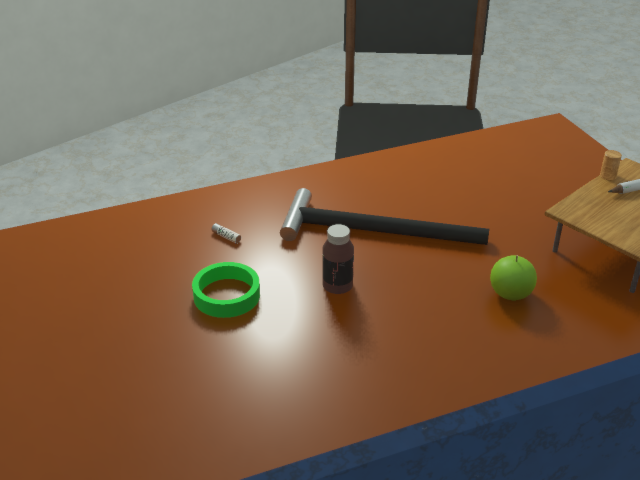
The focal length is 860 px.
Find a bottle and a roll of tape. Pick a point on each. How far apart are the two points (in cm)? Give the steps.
Bottle: pixel (338, 260), depth ≈ 118.5 cm
Roll of tape: pixel (231, 304), depth ≈ 116.7 cm
Gap in the image plane ≈ 15.7 cm
Depth gap = 118.5 − 116.7 = 1.8 cm
Straight-line distance = √(gap in the image plane² + depth gap²) = √(15.7² + 1.8²) = 15.8 cm
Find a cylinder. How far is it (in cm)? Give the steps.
Location: (610, 165)
Edge pixels: (607, 179), (614, 150)
Span in pixels = √((614 − 607)² + (179 − 150)²) = 30 px
Physical span ≈ 4.5 cm
Distance from the camera = focal length × physical span ÷ span in pixels = 860 × 4.5 ÷ 30 = 129.0 cm
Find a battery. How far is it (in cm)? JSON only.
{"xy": [226, 233], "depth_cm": 131.7}
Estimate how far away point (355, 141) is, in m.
2.531
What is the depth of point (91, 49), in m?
3.341
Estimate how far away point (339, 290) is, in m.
1.216
